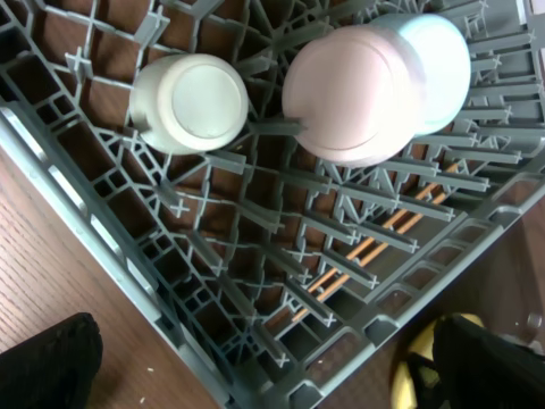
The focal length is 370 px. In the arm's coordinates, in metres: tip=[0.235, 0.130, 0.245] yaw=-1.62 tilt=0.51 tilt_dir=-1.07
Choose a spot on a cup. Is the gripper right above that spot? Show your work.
Cup: at (189, 97)
Going straight down, the gripper lands at: (137, 193)
Gap right in the image: about 0.022 m
Gap up in the image: about 0.072 m
Image right, in the arm's axes = (cos(yaw), sin(yaw)) = (cos(-1.62), sin(-1.62)) = (-0.049, -0.999)
Image up, in the arm's axes = (-sin(yaw), cos(yaw)) = (0.999, -0.049)
Move = gap right * image right + gap up * image up = 0.022 * (-0.049, -0.999) + 0.072 * (0.999, -0.049) = (0.071, -0.026) m
New position = tip + move = (0.235, 0.130) + (0.071, -0.026) = (0.306, 0.104) m
Length of the move = sqrt(0.071^2 + (-0.026)^2) = 0.076 m
Lined up (within 0.02 m)? 0.076 >= 0.02, so no
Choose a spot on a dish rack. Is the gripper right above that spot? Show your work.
Dish rack: at (277, 253)
Going straight down, the gripper lands at: (137, 193)
Gap right in the image: about 0.126 m
Gap up in the image: about -0.066 m
Image right, in the arm's axes = (cos(yaw), sin(yaw)) = (cos(-1.62), sin(-1.62)) = (-0.049, -0.999)
Image up, in the arm's axes = (-sin(yaw), cos(yaw)) = (0.999, -0.049)
Move = gap right * image right + gap up * image up = 0.126 * (-0.049, -0.999) + (-0.066) * (0.999, -0.049) = (-0.072, -0.123) m
New position = tip + move = (0.235, 0.130) + (-0.072, -0.123) = (0.163, 0.007) m
Length of the move = sqrt((-0.072)^2 + (-0.123)^2) = 0.143 m
Lined up (within 0.02 m)? 0.143 >= 0.02, so no
